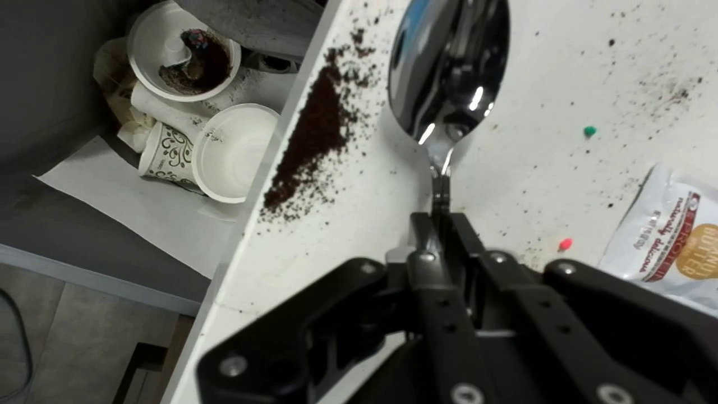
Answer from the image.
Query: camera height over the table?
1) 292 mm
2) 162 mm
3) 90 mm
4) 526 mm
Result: 2) 162 mm
